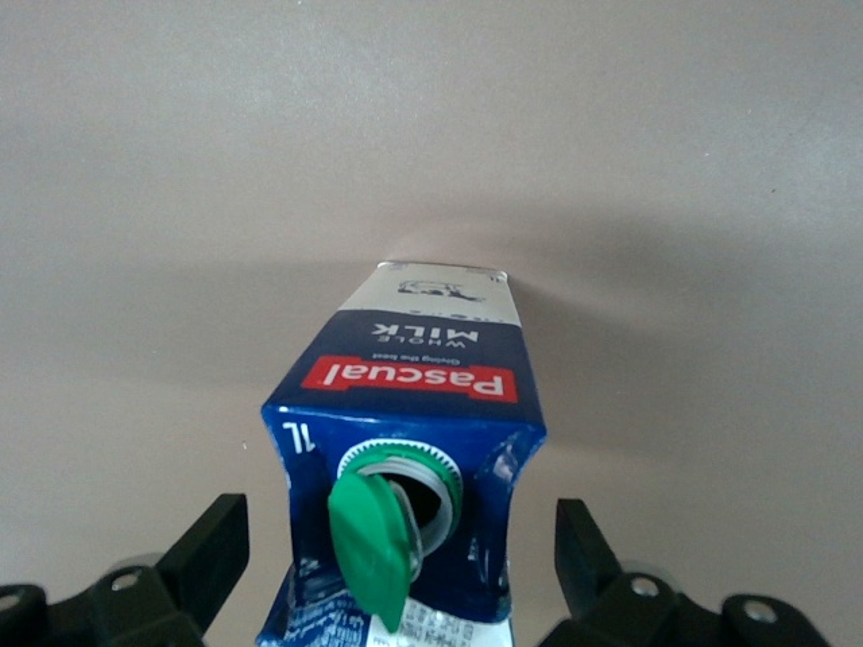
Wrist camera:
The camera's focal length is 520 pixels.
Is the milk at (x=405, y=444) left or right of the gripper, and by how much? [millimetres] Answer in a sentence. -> The arm's lateral step to align the jaws with the milk at (x=405, y=444) is 3 millimeters to the right.
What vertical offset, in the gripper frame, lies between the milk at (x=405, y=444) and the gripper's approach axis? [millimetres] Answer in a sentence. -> In the end effector's frame, the milk at (x=405, y=444)'s up/down displacement from the approach line is 39 millimeters up.
